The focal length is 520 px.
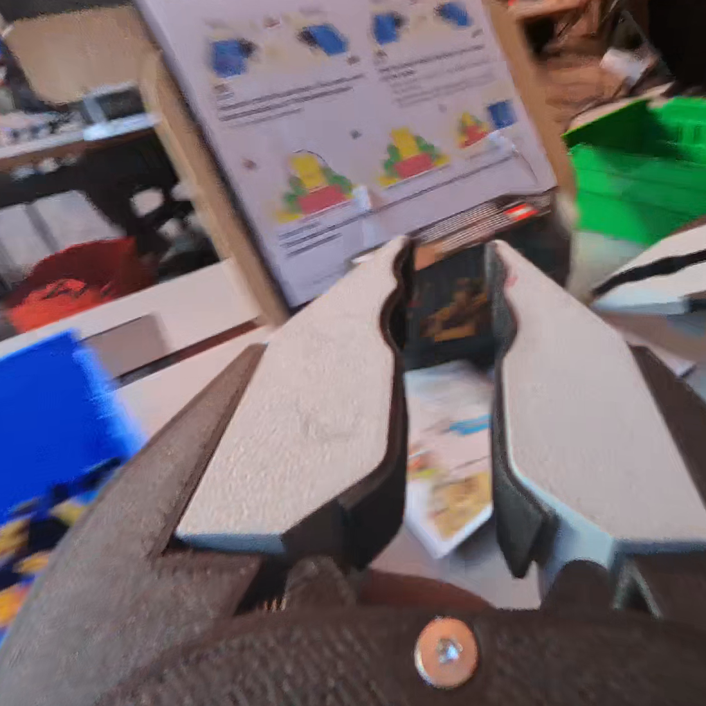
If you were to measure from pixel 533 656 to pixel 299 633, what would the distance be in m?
0.023

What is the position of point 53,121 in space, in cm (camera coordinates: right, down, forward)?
(-84.6, -69.3, 164.3)

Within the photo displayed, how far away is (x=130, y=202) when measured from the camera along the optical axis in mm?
2157

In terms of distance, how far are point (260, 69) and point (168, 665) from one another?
395 mm

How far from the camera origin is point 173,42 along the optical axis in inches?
13.89

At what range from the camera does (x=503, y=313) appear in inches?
3.94

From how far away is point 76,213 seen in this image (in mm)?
3109

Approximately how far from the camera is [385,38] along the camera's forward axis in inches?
15.88

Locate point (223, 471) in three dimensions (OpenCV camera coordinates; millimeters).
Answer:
(-16, 16, 79)

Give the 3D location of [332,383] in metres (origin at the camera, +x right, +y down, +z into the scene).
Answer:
(-0.002, 0.004, 0.090)

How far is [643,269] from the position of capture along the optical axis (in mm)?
327

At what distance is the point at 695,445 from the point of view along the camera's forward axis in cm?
6.9

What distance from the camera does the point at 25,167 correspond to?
162.1 cm

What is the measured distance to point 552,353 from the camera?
8.8 centimetres
